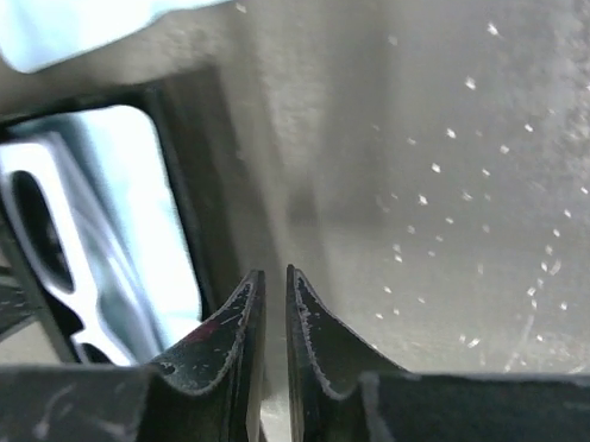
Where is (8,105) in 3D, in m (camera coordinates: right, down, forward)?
(-0.115, -0.047, 0.183)

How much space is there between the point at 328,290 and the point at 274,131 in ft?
0.214

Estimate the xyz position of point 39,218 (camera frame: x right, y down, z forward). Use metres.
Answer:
(-0.095, -0.001, 0.171)

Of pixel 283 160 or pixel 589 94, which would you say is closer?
pixel 589 94

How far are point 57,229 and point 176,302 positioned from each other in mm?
56

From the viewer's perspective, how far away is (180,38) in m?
0.151

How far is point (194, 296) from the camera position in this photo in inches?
7.52

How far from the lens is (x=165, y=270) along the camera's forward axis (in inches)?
7.47

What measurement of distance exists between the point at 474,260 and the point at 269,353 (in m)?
0.097

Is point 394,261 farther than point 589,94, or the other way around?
point 394,261

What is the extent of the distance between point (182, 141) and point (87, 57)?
0.045 m

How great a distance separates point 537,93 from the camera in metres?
0.129

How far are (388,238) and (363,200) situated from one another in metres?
0.016

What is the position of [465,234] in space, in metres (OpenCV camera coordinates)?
(0.056, 0.004, 0.154)

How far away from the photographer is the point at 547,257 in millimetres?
150

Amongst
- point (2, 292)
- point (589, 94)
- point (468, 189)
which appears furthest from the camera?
point (2, 292)

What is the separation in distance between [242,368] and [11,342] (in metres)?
0.237

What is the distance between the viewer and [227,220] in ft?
0.587

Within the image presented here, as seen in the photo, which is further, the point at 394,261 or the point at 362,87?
the point at 394,261

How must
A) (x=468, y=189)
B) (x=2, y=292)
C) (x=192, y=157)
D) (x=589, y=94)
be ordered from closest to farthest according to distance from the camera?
(x=589, y=94)
(x=468, y=189)
(x=192, y=157)
(x=2, y=292)

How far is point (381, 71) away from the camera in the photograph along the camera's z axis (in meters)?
0.138

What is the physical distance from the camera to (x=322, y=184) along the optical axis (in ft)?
0.527

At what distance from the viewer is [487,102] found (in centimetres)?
13.4
